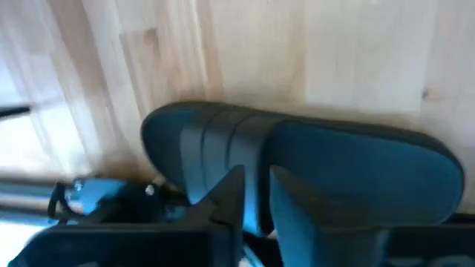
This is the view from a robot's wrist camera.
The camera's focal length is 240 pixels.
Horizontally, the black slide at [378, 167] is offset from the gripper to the right.
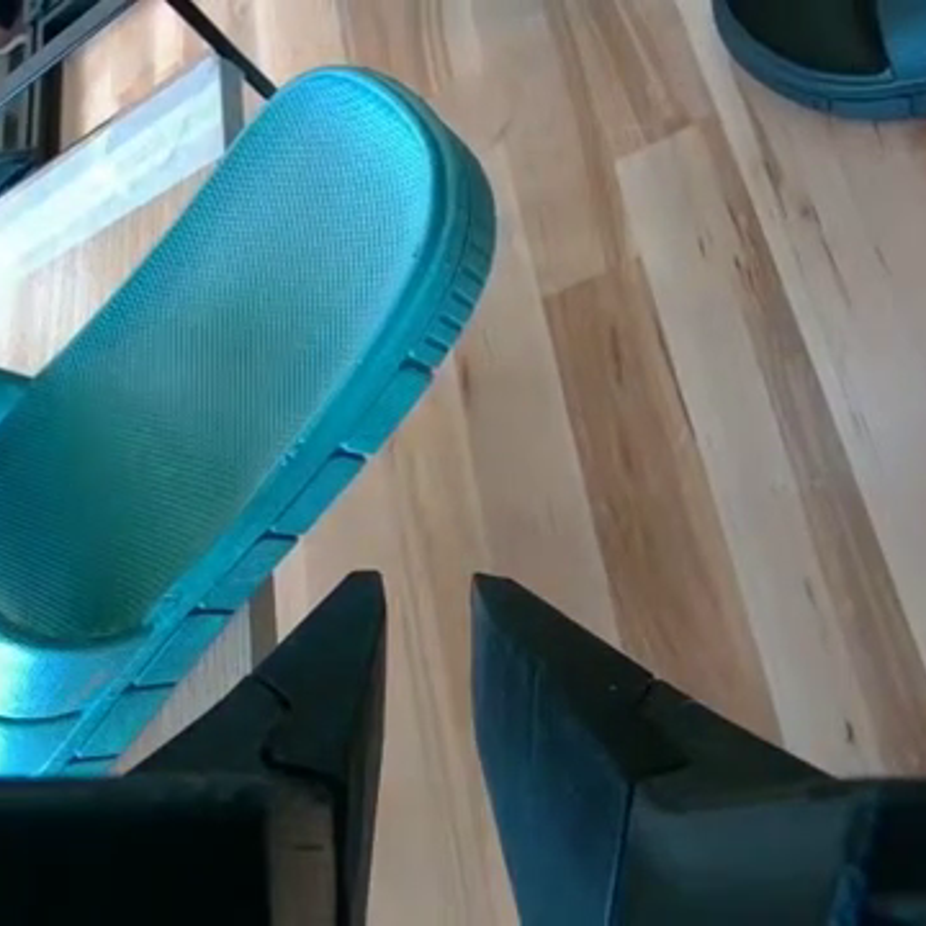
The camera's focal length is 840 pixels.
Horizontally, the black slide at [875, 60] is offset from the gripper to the right.
